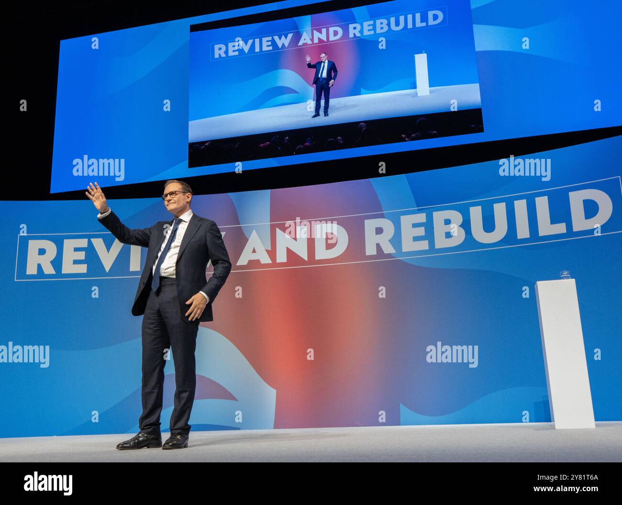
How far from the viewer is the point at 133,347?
470cm

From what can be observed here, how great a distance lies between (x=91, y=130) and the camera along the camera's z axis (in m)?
5.28

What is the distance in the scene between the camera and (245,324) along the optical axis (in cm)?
471

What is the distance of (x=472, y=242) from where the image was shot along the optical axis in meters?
4.51

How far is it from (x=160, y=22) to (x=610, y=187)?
3.94 metres

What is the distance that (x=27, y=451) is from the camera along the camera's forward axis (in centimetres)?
338

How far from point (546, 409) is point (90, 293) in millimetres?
3428

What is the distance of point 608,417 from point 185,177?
11.9ft

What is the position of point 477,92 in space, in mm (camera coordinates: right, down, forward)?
(1255, -1203, 4652)

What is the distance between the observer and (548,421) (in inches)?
163

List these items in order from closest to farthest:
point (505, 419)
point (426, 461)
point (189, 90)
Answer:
point (426, 461) < point (505, 419) < point (189, 90)

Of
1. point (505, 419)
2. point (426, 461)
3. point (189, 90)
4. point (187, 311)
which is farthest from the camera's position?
point (189, 90)

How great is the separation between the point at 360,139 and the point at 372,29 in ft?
3.04

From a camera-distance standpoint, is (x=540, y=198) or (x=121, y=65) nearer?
(x=540, y=198)

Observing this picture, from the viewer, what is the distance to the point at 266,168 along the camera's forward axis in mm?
5000

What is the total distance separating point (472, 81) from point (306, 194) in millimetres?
1517

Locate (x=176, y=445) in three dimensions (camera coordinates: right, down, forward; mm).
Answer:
(-682, 982, 3141)

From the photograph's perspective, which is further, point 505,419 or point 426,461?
point 505,419

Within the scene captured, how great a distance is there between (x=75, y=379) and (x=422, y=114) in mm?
3304

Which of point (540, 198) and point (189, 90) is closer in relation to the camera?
point (540, 198)

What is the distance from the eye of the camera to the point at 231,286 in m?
4.77

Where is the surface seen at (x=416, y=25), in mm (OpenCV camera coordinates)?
(829, -1783, 4859)

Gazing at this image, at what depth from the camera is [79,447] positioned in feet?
11.5
